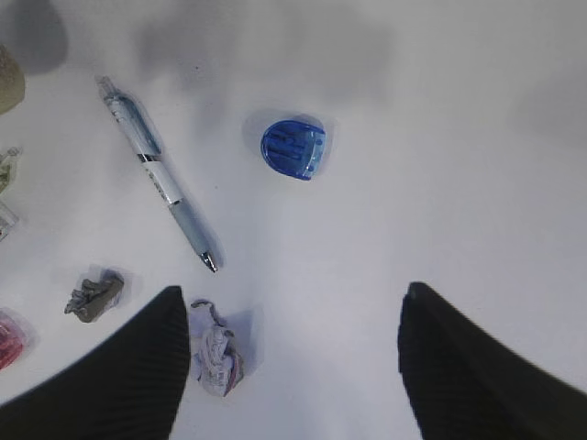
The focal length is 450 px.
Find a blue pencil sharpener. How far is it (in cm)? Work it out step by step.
Position in the image: (294, 149)
Opposite edges: (261, 137), (322, 157)
Size in the image = √((322 - 261)² + (157 - 137)²) = 64 px
True size ≈ 4.2 cm
Distance from the camera = focal length × true size / size in the image = 450 × 4.2 / 64 = 29.5 cm
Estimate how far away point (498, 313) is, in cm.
31.9
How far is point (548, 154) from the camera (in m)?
0.305
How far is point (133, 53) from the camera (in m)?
0.307
